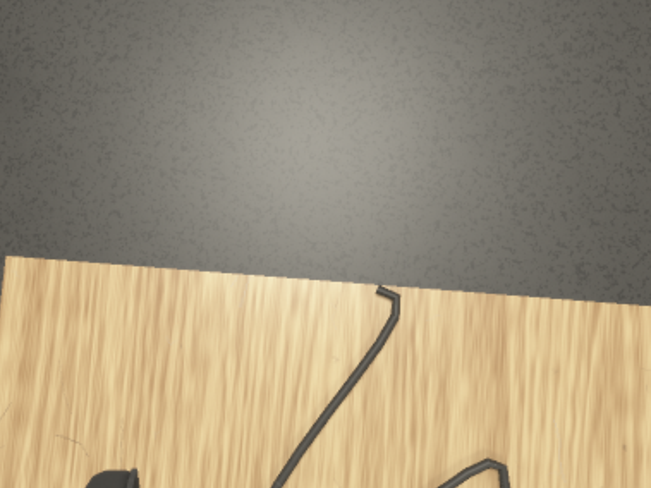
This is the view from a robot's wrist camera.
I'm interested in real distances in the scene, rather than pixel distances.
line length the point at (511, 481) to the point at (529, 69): 194 millimetres
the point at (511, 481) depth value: 328 millimetres
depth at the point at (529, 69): 352 millimetres
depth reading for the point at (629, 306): 338 millimetres
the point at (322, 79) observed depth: 352 millimetres
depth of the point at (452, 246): 342 millimetres
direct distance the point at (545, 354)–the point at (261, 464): 141 millimetres
